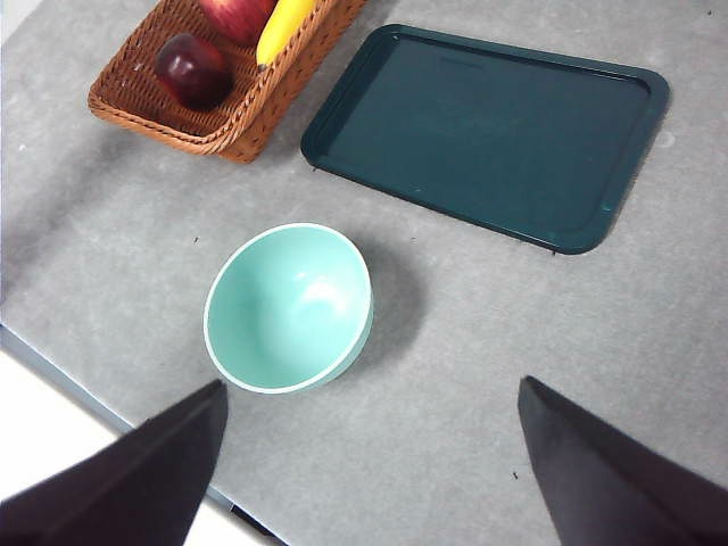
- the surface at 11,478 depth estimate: 409 mm
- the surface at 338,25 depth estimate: 496 mm
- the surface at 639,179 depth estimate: 365 mm
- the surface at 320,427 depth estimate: 356 mm
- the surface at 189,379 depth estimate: 401 mm
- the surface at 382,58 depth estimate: 480 mm
